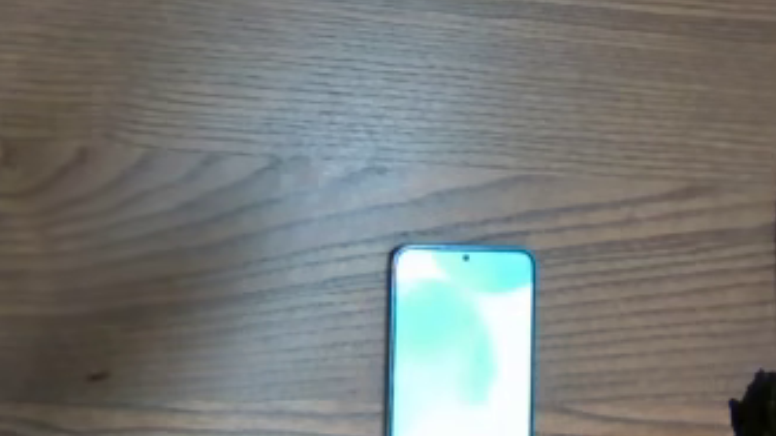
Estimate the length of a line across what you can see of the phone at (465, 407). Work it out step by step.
Real size ≈ 7.3 cm
Endpoints: (389, 405), (531, 409)
Size in pixels = √((531 − 389)² + (409 − 405)²) = 142 px
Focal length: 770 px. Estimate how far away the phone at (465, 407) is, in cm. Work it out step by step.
Depth = focal length × real size / size in pixels = 770 × 7.3 / 142 = 39.6 cm
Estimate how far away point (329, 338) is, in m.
0.38
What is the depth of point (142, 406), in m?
0.36
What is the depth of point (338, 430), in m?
0.38
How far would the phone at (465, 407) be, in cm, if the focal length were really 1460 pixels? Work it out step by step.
Depth = focal length × real size / size in pixels = 1460 × 7.3 / 142 = 75.1 cm
